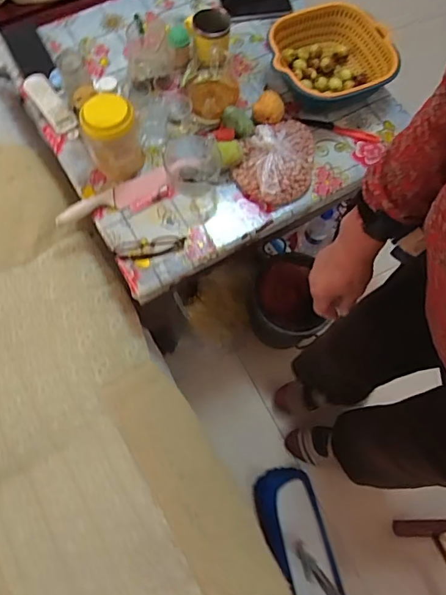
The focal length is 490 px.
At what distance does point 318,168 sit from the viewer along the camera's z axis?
0.96 metres

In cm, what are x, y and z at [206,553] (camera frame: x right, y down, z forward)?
(-2.7, 41.5, 83.4)

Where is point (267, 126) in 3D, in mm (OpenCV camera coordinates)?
(87, -332, 921)

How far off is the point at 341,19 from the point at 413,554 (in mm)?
1274

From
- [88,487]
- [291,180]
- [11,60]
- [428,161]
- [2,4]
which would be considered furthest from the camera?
[2,4]

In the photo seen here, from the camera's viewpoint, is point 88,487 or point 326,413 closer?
point 88,487

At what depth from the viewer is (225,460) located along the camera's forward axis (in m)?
1.29

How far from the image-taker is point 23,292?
3.001ft

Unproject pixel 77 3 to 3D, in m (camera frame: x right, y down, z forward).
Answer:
(-0.441, -0.889, 1.385)

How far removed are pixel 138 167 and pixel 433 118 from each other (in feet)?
1.98

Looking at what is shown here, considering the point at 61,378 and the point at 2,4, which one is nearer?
the point at 61,378

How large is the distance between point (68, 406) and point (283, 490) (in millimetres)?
649

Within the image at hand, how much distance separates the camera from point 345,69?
1025 millimetres

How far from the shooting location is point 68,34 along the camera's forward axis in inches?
41.29

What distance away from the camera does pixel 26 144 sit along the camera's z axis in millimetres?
1097

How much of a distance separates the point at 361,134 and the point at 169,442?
719mm

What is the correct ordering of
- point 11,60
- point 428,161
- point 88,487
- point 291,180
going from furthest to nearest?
point 11,60 → point 291,180 → point 88,487 → point 428,161

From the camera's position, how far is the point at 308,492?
1269 millimetres

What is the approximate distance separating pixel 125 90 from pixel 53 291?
44.4 cm

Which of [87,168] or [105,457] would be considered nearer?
[105,457]

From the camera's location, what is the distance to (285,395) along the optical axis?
135.1 centimetres

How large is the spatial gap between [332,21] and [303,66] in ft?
0.40

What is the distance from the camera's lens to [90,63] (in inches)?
40.46
